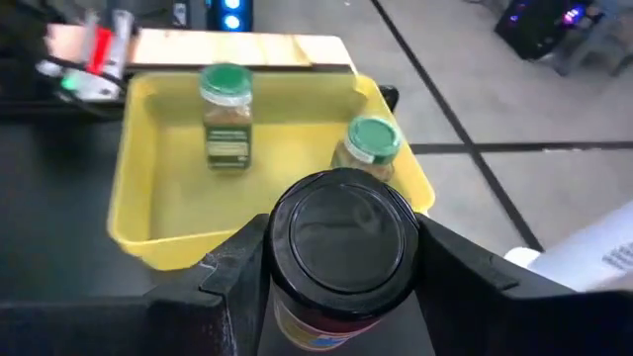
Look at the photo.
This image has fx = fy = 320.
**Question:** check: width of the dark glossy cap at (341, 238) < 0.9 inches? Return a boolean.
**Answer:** False

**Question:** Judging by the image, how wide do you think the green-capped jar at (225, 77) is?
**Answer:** 0.039 metres

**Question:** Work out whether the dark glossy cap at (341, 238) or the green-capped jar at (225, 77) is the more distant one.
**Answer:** The green-capped jar

